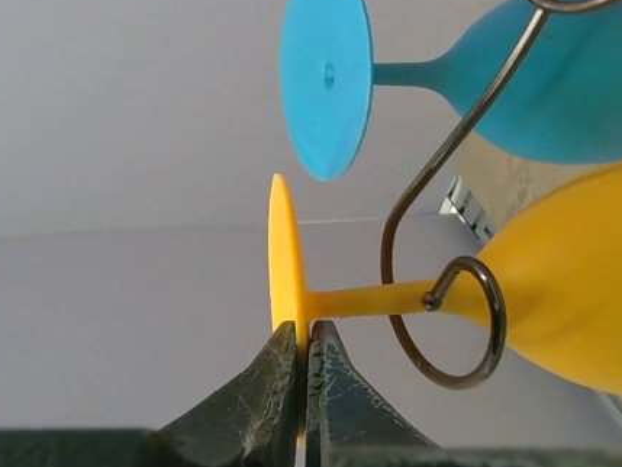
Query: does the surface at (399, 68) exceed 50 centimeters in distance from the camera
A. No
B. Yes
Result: A. No
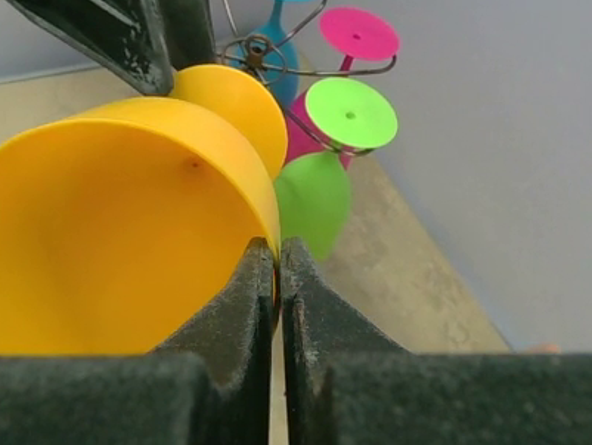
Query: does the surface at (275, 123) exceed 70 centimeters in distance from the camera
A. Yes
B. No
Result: B. No
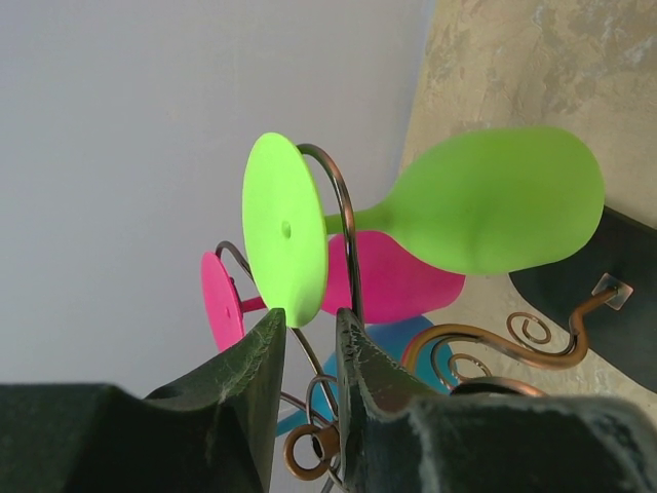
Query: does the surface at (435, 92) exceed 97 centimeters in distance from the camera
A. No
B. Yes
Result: A. No
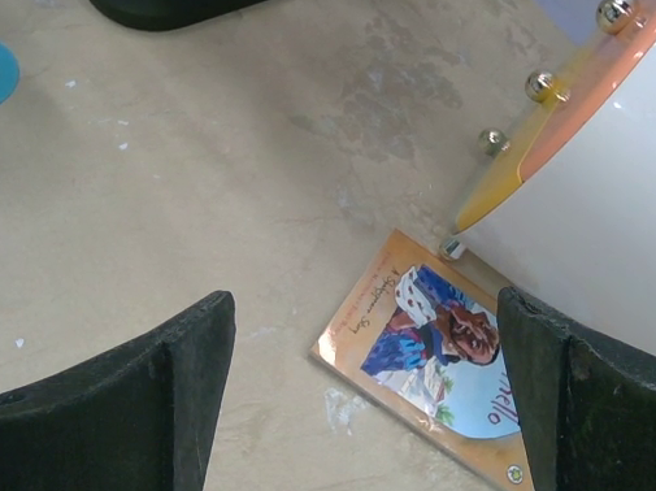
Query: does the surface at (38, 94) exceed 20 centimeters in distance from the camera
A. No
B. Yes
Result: B. Yes
